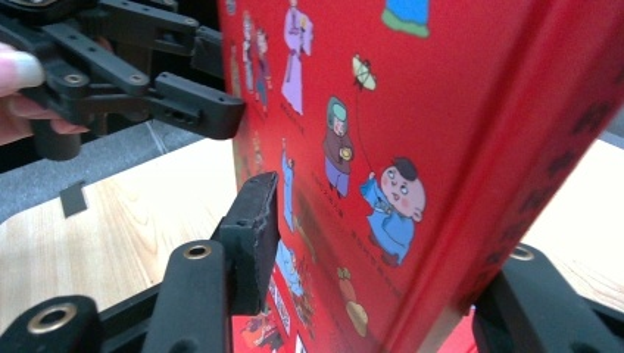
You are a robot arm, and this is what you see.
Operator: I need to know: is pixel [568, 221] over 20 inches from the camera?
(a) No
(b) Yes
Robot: a
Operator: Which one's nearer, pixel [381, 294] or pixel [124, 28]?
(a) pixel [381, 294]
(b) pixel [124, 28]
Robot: a
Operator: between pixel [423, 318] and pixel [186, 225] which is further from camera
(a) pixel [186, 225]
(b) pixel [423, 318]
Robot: a
